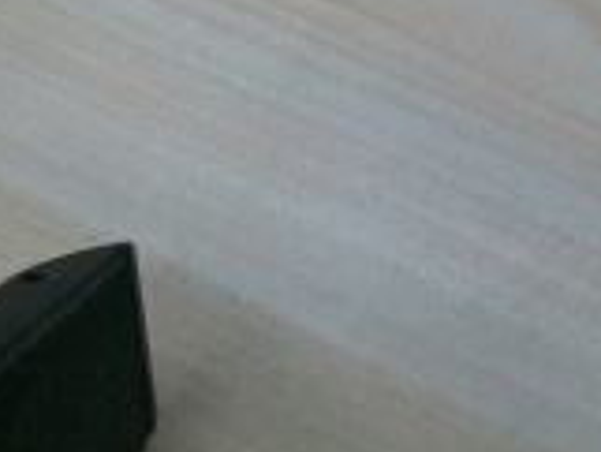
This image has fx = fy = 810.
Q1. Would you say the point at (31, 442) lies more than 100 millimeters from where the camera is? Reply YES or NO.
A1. NO

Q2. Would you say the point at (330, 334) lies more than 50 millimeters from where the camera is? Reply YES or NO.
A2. YES

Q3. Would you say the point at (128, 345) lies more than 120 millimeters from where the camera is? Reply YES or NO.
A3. NO

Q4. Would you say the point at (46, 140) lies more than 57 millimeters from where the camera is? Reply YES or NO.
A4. YES

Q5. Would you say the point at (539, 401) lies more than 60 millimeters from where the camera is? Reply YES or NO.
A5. YES

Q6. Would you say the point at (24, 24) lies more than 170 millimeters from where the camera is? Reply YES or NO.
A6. NO

